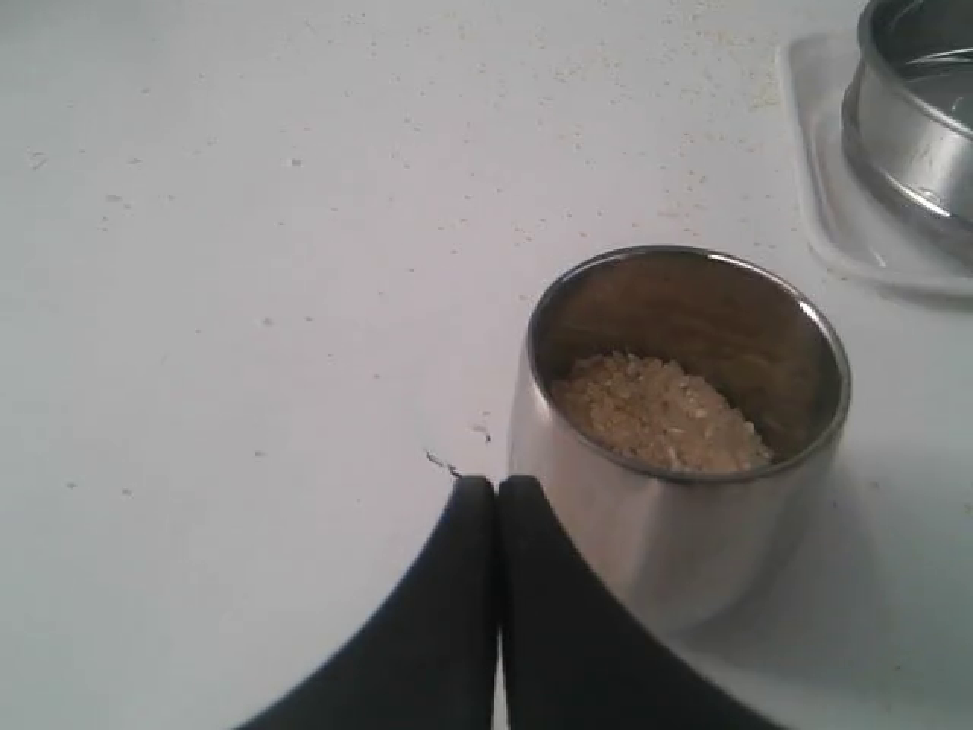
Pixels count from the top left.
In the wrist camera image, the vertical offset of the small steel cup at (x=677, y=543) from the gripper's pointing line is 0.8 in down.
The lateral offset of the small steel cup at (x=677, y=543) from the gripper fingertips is 1.4 in to the right.
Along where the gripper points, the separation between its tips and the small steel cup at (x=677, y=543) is 0.9 in.
